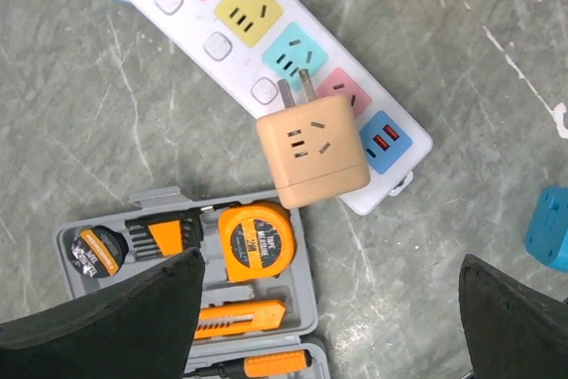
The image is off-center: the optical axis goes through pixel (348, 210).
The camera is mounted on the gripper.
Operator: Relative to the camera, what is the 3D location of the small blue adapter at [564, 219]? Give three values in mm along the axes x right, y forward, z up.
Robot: (149, 294, -7)
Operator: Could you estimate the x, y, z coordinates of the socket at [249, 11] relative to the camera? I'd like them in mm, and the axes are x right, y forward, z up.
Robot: (-66, 284, 132)
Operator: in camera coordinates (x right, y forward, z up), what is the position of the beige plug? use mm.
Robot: (-22, 248, 41)
